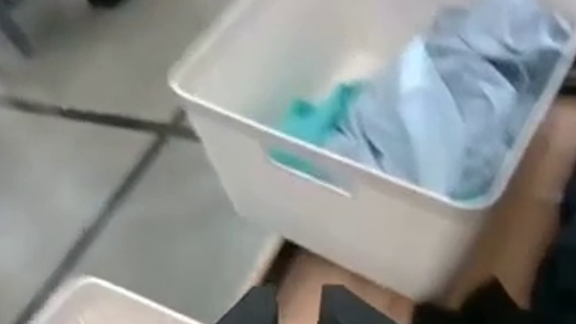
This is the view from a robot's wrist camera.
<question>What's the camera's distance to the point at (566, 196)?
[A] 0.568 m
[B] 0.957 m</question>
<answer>[A] 0.568 m</answer>
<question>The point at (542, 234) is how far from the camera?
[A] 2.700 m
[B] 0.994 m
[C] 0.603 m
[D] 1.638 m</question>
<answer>[C] 0.603 m</answer>
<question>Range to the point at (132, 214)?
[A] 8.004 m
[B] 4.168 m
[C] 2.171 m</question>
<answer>[C] 2.171 m</answer>
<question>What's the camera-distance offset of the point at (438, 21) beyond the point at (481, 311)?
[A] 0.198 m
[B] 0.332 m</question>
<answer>[A] 0.198 m</answer>
